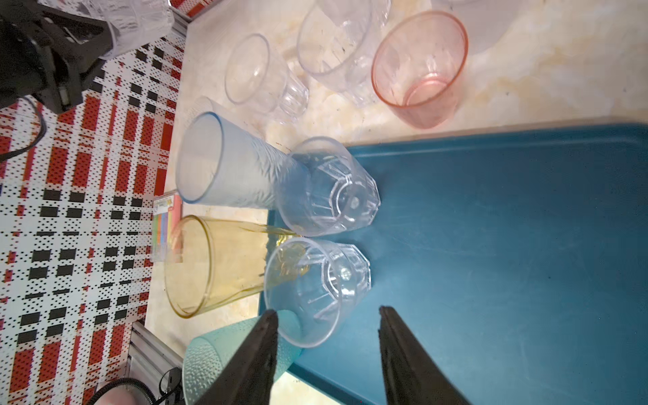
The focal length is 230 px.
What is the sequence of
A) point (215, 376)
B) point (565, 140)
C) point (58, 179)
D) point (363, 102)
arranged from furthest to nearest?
1. point (58, 179)
2. point (363, 102)
3. point (215, 376)
4. point (565, 140)

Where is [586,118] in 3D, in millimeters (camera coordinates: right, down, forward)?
(213, -62, 185)

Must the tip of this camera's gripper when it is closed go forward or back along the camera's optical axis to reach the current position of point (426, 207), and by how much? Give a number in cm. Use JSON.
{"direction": "forward", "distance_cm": 14.1}

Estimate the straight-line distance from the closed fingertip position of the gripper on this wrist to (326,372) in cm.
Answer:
22.8

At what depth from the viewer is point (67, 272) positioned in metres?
0.472

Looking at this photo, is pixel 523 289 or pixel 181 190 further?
pixel 181 190

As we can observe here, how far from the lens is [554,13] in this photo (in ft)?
0.667

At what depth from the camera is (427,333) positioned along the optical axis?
0.222 metres

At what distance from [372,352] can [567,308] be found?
172mm

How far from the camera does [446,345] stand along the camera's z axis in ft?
0.698

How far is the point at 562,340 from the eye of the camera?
0.175 m

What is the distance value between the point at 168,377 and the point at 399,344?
548 mm

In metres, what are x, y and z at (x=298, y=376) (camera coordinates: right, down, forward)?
(-0.034, 0.207, 0.284)

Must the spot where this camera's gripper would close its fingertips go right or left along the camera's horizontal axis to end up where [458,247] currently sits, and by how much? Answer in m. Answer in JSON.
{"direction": "right", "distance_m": 0.126}

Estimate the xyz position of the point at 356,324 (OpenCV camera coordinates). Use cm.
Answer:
(3.5, 13.4, 26.0)

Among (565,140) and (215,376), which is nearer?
(565,140)

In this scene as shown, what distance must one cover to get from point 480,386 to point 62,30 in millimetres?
527

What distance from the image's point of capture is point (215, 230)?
200 millimetres

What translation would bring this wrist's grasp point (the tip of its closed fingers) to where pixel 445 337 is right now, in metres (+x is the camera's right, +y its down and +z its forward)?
(0.112, 0.071, 0.119)

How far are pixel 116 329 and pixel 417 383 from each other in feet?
2.461

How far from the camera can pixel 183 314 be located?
19.2 cm

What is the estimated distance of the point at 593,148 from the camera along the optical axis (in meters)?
0.178

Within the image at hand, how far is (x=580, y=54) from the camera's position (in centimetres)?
19.1

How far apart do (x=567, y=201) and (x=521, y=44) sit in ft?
0.468

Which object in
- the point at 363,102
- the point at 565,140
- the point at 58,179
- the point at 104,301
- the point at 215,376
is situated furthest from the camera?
the point at 104,301
